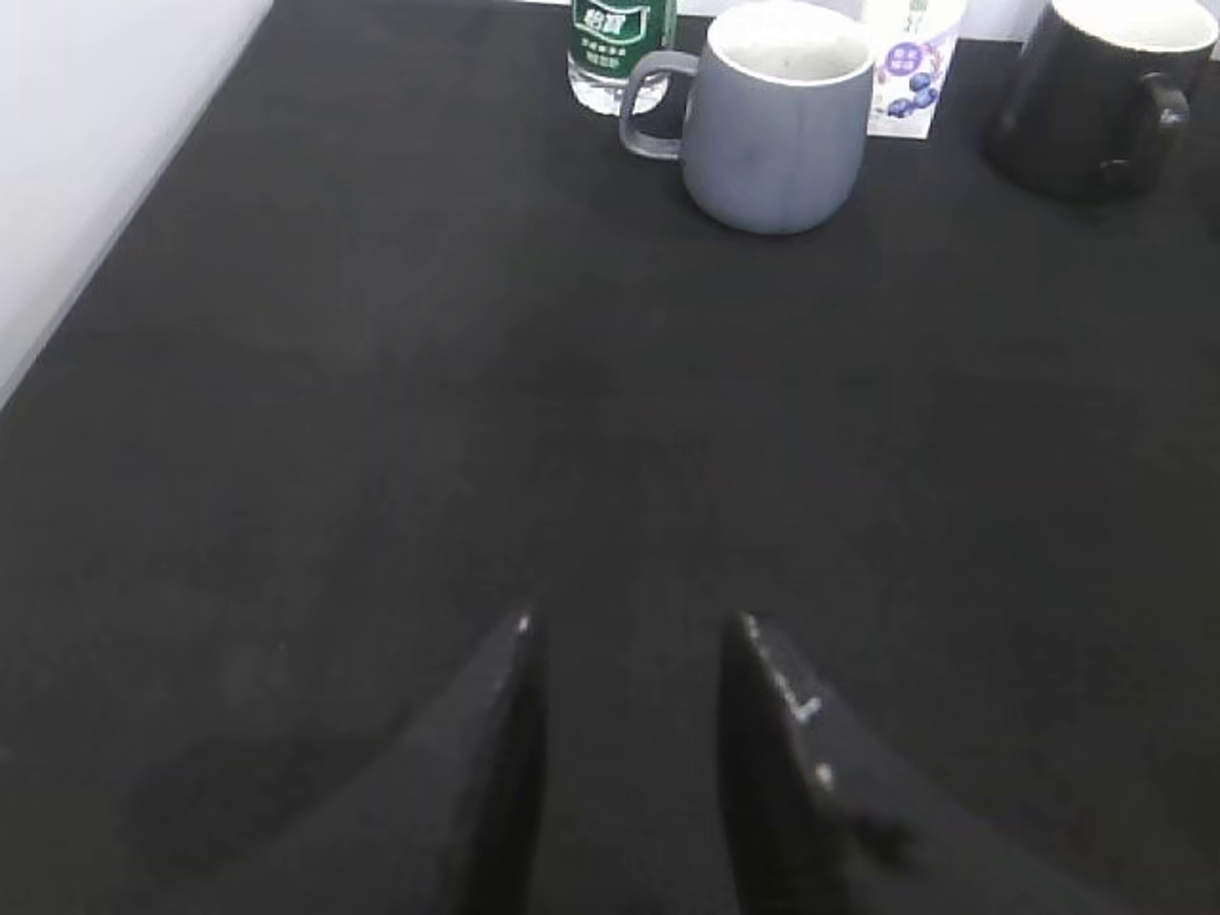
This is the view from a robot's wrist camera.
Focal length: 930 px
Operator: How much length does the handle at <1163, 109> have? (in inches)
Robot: close to 2.1 inches
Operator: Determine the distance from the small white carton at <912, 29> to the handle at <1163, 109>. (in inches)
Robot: Best guess: 5.0 inches.
